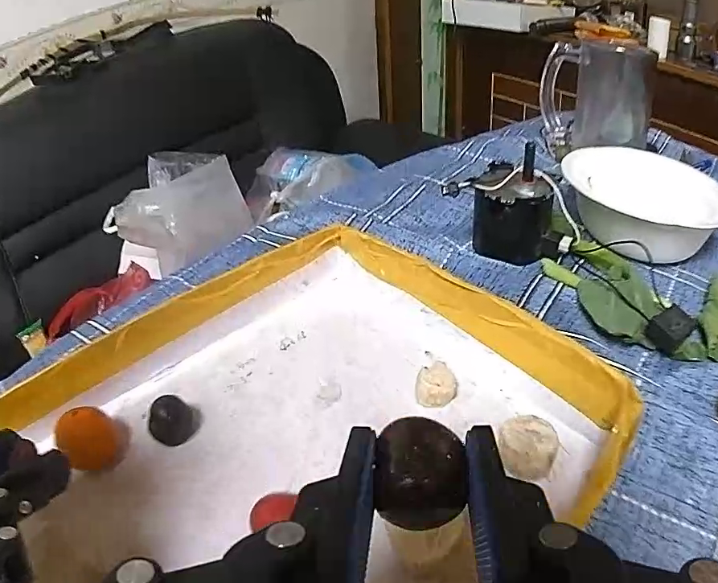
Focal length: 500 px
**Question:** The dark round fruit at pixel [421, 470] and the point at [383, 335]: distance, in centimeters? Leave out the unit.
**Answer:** 19.3

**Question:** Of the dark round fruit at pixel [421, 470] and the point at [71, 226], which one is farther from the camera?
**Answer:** point at [71, 226]

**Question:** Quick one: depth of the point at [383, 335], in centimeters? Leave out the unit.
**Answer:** 29.7

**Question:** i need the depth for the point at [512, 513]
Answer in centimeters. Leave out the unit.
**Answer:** 7.8

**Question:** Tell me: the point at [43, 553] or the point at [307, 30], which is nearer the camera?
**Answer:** point at [43, 553]

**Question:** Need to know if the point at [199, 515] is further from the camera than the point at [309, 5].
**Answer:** No.

